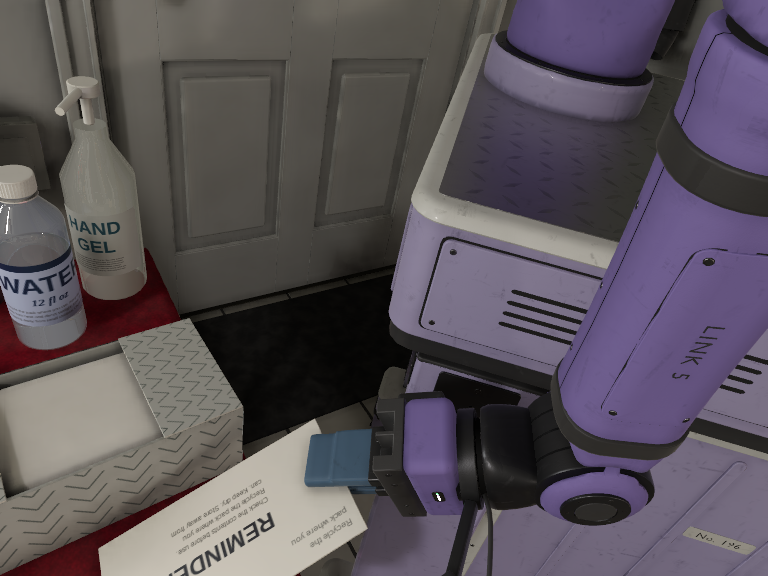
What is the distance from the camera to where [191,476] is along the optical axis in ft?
1.580

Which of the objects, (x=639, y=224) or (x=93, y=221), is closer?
(x=639, y=224)

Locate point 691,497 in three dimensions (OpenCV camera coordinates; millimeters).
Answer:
(303, 206, 545)

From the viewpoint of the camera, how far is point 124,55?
3.601 ft

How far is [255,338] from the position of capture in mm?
1563

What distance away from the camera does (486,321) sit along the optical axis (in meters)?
0.442

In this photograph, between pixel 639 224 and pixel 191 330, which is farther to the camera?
pixel 191 330

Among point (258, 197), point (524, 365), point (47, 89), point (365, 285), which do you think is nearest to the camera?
point (524, 365)

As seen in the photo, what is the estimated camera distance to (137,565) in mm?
407

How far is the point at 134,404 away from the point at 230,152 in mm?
1004

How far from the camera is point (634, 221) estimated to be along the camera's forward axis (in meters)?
0.249

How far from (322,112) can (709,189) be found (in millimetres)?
1313

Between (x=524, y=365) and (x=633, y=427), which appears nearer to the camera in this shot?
(x=633, y=427)

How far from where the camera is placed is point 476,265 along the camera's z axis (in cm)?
41.3

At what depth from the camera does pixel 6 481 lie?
0.390 m

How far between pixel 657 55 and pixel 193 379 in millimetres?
1540

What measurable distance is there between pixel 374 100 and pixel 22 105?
0.804 meters

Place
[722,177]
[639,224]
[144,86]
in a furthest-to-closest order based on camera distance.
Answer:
[144,86] → [639,224] → [722,177]

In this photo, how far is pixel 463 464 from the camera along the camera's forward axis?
366 mm

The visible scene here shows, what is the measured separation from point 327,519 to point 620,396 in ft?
0.732

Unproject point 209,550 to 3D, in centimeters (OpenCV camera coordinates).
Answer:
(-12.6, 19.0, 40.1)

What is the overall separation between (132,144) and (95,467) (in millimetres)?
984

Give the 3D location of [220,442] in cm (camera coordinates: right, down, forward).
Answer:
(-14.1, 13.3, 47.7)
